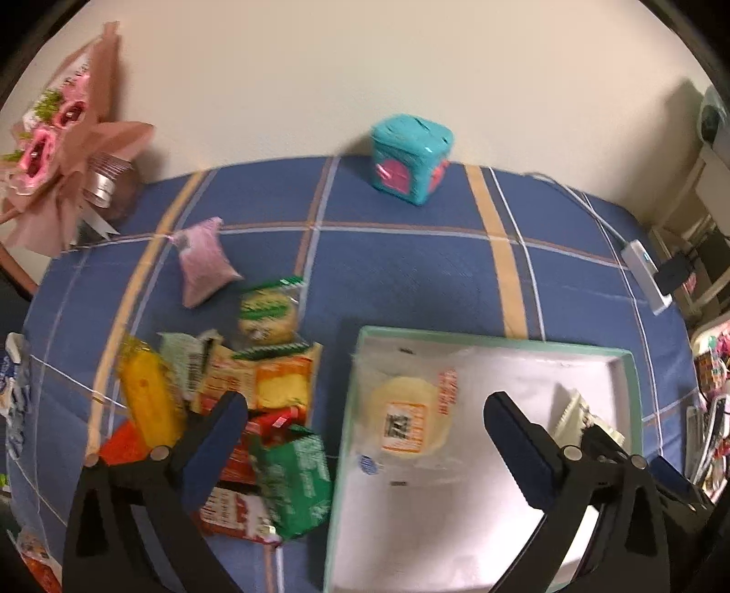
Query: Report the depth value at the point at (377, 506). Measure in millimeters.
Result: 174 mm.
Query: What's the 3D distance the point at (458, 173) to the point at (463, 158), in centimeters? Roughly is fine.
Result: 4 cm.
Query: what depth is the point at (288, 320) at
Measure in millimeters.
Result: 222 mm.
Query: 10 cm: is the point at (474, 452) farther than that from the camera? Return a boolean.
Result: True
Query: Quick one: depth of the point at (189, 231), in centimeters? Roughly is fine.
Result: 26 cm.
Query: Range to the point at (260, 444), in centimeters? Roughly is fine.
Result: 14 cm.
